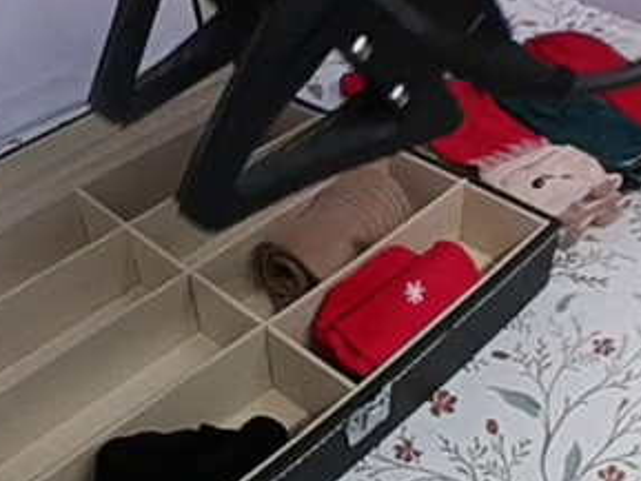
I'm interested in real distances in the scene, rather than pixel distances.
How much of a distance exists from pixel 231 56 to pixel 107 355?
185 mm

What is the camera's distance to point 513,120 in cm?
57.5

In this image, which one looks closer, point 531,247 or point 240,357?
point 240,357

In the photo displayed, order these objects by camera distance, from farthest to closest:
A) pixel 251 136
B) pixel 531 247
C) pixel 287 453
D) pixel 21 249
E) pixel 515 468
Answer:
pixel 21 249 → pixel 531 247 → pixel 515 468 → pixel 287 453 → pixel 251 136

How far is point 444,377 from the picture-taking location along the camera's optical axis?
38.2cm

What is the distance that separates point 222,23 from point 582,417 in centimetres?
26.3

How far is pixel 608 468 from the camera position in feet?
1.131

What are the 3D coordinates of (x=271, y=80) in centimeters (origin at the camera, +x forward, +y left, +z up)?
(17.7, 1.1, 3.8)

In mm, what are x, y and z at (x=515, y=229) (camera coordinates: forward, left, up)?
(425, -112, 7)

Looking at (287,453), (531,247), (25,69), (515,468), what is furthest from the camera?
(25,69)

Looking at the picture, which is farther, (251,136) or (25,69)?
(25,69)

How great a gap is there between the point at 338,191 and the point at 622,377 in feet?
0.624

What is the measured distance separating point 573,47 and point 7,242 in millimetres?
529

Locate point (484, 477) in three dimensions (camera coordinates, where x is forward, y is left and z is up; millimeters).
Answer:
(344, -80, -111)

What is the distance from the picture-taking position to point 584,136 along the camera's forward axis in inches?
21.76

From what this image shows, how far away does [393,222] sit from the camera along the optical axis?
1.405 ft

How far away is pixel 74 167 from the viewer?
1.569 feet

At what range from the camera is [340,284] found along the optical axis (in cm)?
38.3

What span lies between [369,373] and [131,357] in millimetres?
127

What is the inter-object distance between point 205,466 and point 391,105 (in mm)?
185

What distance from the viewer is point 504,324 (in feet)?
1.353

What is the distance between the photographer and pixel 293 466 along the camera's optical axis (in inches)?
11.97

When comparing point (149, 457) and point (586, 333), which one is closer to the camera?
point (149, 457)
